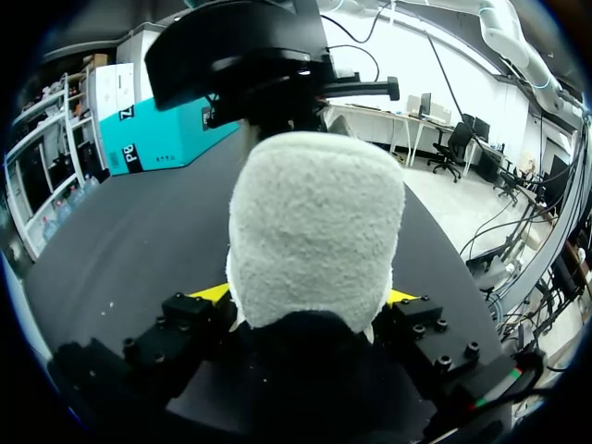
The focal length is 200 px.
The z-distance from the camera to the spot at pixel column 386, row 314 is 3in.
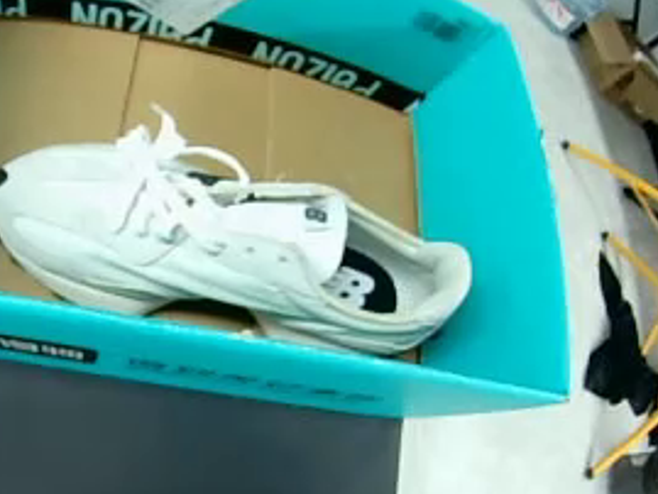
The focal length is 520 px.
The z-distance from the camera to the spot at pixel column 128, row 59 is 15in.
